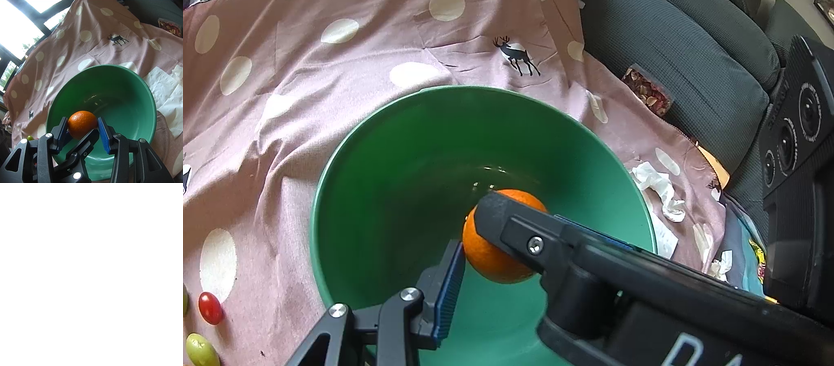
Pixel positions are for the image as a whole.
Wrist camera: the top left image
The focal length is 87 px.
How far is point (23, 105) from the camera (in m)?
0.56
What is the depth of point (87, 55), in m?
0.37
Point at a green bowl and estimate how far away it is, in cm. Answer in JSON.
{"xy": [140, 90], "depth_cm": 11.3}
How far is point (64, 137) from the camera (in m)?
0.09
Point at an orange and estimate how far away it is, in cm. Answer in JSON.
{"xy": [82, 124], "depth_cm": 10.9}
